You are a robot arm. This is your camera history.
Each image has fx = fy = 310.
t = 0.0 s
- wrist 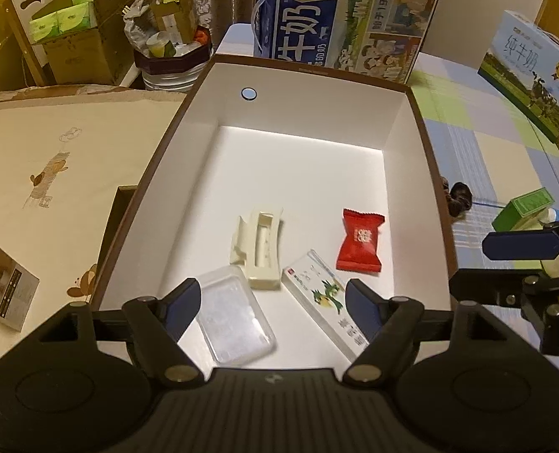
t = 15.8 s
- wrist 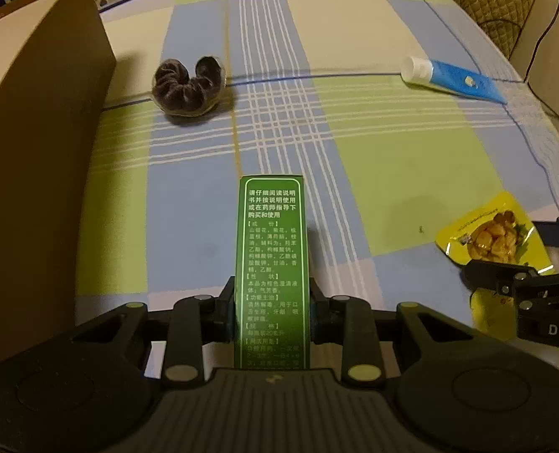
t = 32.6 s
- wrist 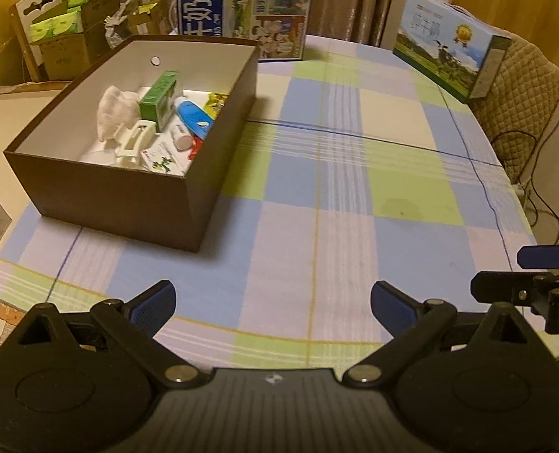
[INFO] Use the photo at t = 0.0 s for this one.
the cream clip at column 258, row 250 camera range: 0.29 metres.
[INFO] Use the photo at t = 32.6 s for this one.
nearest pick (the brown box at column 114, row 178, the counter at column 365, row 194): The brown box.
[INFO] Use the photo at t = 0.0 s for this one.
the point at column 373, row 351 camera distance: 0.07 metres.
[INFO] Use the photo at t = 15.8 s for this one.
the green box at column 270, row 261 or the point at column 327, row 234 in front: The green box at column 270, row 261.
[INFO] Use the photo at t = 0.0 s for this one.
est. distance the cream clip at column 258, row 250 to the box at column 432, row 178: 0.17 metres.
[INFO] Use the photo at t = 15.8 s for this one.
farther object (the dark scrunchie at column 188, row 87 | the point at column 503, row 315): The dark scrunchie at column 188, row 87.
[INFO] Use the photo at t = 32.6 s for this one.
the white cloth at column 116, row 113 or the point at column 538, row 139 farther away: The point at column 538, row 139.
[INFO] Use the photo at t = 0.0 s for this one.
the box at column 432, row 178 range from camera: 0.25 metres.
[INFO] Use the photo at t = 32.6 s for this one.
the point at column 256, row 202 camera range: 0.37 metres.
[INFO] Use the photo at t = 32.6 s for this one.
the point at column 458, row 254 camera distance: 0.35 metres.
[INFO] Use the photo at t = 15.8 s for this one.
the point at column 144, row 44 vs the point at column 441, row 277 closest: The point at column 441, row 277.
